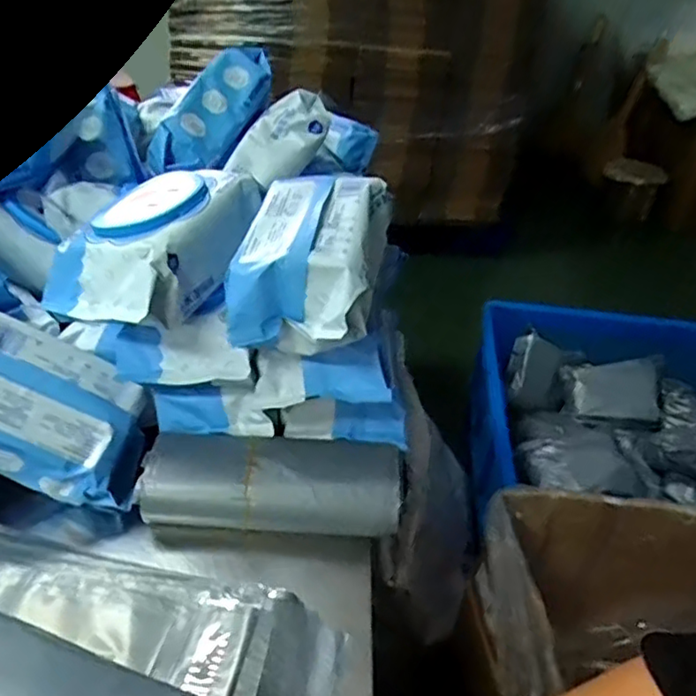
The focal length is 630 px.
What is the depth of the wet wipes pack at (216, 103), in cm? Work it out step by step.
Opposite edges: (254, 47), (158, 174)
Real span ≈ 17.5 cm
Apparent span = sqrt((254 - 158)^2 + (174 - 47)^2) = 159 px
Depth = focal length * real span / apparent span = 630 * 17.5 / 159 = 69.3 cm
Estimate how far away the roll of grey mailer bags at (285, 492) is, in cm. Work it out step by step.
Opposite edges: (139, 477), (401, 492)
Real span ≈ 21.2 cm
Apparent span = sqrt((401 - 139)^2 + (492 - 477)^2) = 262 px
Depth = focal length * real span / apparent span = 630 * 21.2 / 262 = 51.0 cm
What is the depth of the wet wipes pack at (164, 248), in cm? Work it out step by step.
Opposite edges: (70, 321), (244, 174)
Real span ≈ 18.1 cm
Apparent span = sqrt((244 - 70)^2 + (321 - 174)^2) = 228 px
Depth = focal length * real span / apparent span = 630 * 18.1 / 228 = 50.0 cm
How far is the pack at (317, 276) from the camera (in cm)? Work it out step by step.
Opposite edges: (308, 176), (307, 354)
Real span ≈ 14.2 cm
Apparent span = sqrt((308 - 307)^2 + (354 - 176)^2) = 178 px
Depth = focal length * real span / apparent span = 630 * 14.2 / 178 = 50.3 cm
